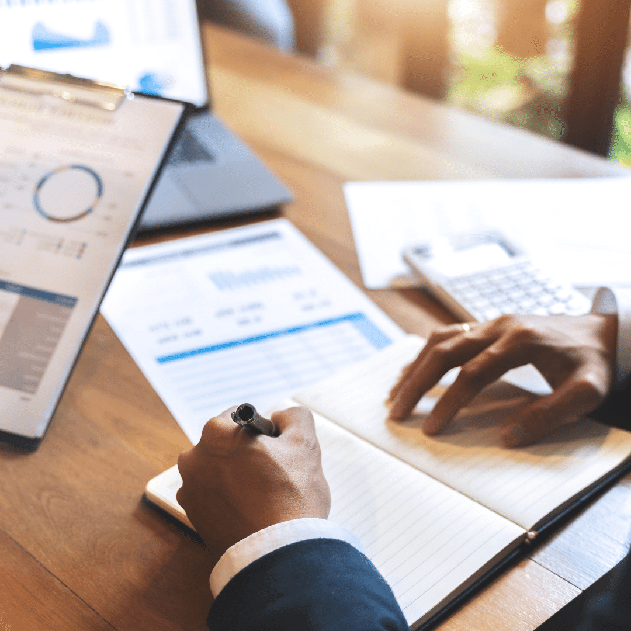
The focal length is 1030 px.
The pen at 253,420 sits 24 inches from the camera.
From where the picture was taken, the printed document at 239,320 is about 33 inches away.
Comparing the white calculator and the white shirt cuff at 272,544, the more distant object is the white calculator.
